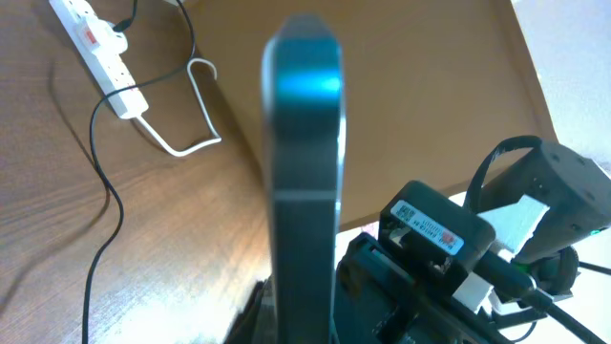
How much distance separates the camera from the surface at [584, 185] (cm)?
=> The depth is 17.6 cm.
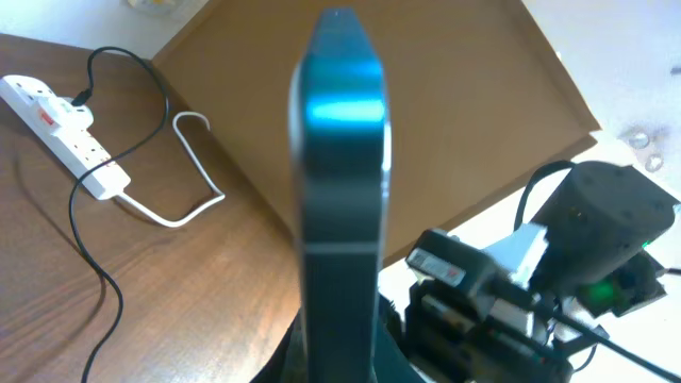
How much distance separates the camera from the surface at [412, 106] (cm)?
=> The depth is 85.5 cm.
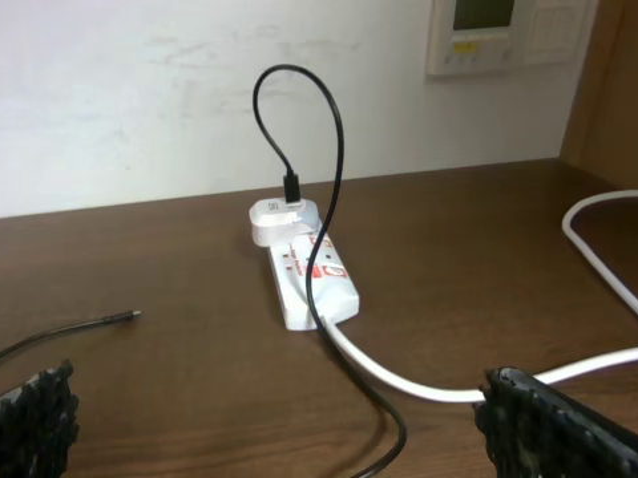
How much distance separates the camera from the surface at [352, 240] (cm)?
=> The depth is 49.6 cm.
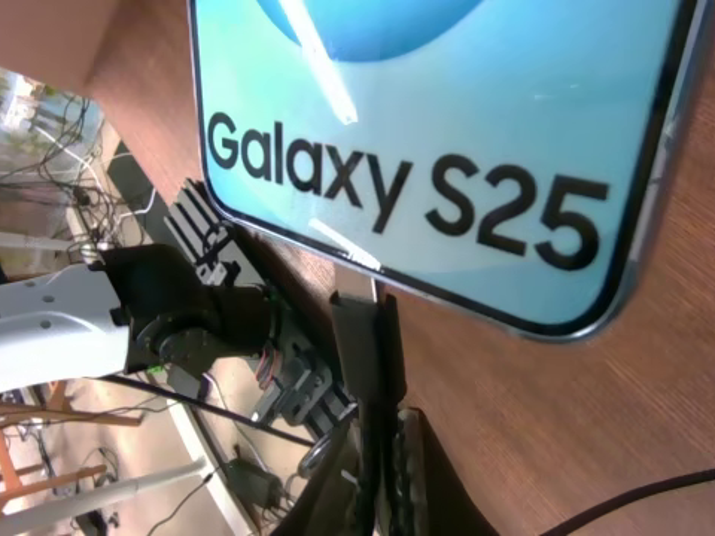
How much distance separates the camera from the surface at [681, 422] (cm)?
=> The depth is 27.7 cm.
